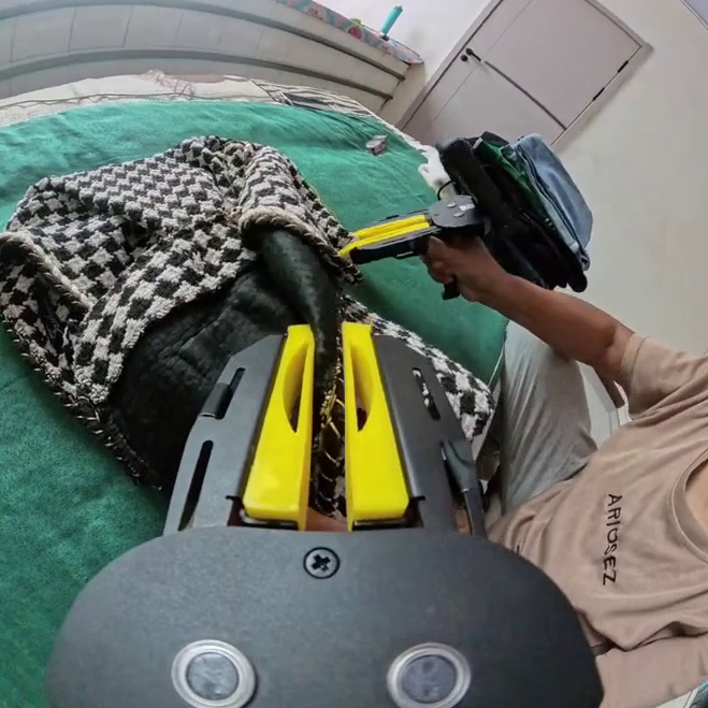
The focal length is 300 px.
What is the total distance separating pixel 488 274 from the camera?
320 mm

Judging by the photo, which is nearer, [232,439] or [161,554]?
[161,554]

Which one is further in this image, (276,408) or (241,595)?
(276,408)

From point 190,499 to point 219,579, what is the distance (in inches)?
1.01

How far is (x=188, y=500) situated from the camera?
6.2cm

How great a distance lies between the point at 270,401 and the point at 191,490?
0.03 meters

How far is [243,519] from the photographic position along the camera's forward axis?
0.06 m

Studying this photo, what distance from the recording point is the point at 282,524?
6.3cm

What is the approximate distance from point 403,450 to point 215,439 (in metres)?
0.05

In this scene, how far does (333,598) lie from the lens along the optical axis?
4.3 cm

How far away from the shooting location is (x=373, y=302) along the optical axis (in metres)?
0.37

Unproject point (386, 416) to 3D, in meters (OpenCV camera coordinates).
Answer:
(0.009, 0.018, 0.086)

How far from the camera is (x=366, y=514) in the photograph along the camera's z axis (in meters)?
0.07

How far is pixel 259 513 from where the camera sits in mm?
63

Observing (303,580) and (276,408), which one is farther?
(276,408)

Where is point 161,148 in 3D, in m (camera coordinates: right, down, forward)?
(-0.259, -0.274, 0.300)

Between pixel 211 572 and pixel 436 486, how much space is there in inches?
2.08

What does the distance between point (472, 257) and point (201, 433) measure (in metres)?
0.32

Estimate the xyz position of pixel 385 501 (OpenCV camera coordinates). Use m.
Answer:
(0.008, 0.034, 0.067)

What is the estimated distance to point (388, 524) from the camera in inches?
2.57

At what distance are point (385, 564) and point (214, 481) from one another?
4.3 centimetres
